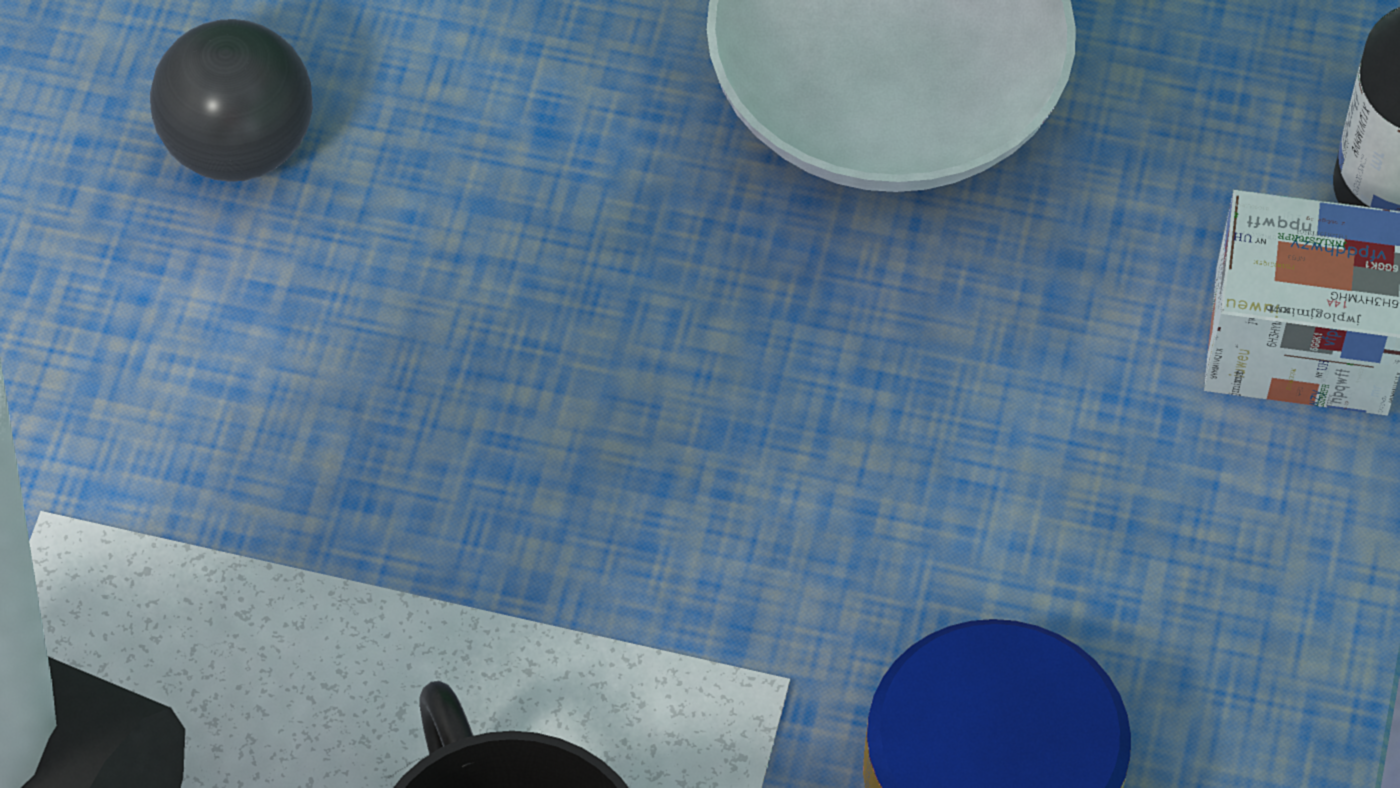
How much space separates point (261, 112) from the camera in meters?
1.506

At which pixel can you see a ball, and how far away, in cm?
[231,100], 150.2 cm

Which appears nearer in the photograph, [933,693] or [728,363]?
[933,693]

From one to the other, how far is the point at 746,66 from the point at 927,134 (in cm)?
6.9

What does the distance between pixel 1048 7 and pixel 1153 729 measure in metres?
0.277

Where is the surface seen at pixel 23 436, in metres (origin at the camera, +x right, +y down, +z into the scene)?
(-0.231, 0.015, 1.491)

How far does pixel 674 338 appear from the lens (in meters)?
1.516

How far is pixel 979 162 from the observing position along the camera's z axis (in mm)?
1514

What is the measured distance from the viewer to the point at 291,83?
1514 millimetres

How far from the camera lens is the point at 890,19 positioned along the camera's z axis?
5.196 ft

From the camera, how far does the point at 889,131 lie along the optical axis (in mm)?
1558

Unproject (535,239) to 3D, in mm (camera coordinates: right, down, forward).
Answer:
(-58, -54, 1536)

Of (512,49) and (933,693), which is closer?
(933,693)

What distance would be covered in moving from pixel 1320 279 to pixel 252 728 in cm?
38.8

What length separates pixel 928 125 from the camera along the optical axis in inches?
61.40

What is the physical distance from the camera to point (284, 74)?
1512 millimetres

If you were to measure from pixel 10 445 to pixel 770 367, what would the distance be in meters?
0.421
